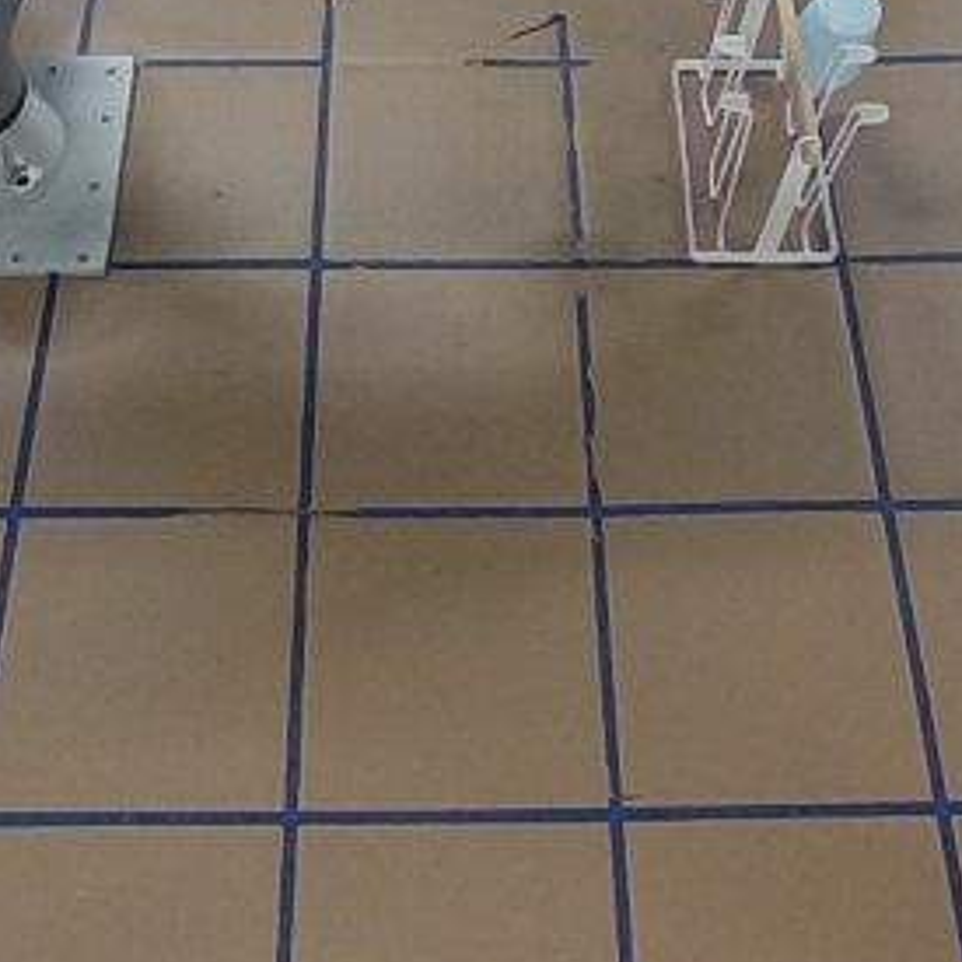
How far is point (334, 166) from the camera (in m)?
1.239
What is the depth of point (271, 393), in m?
1.116
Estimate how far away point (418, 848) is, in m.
0.935
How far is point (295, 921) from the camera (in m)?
0.911
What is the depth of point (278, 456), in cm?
108.6
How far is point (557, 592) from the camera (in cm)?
102.7
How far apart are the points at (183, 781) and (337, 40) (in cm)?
72.7
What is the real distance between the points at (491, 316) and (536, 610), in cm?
27.0
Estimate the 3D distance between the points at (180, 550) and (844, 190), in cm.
68.8
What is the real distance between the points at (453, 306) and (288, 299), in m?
0.148
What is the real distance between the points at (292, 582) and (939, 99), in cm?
77.7
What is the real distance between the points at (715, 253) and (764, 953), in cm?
57.7
